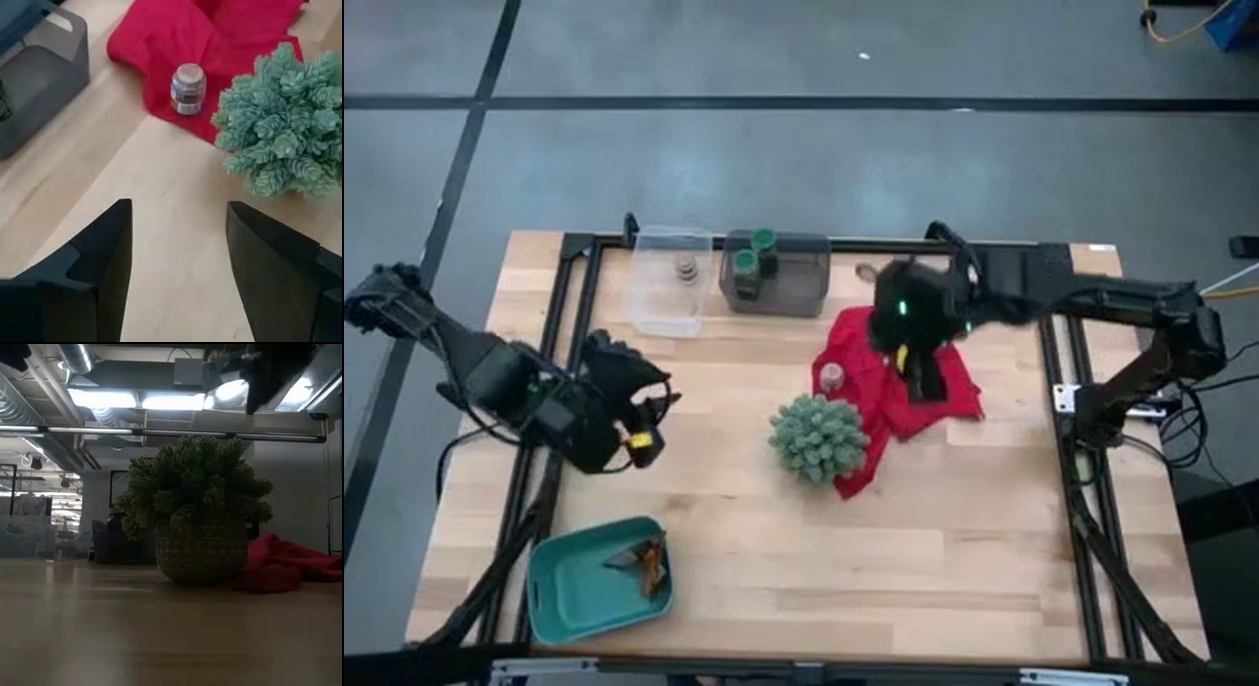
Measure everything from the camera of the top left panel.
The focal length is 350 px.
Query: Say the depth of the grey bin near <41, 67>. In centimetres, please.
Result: Roughly 49.8 centimetres.
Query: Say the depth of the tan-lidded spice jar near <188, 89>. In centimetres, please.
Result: Roughly 39.9 centimetres.
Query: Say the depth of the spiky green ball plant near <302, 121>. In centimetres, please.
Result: Roughly 27.8 centimetres.
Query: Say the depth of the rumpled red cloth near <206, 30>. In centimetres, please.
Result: Roughly 45.4 centimetres.
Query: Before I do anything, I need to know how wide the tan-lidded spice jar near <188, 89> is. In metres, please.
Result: About 0.042 metres.
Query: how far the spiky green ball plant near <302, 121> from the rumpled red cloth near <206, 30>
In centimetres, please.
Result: The distance is about 22.7 centimetres.
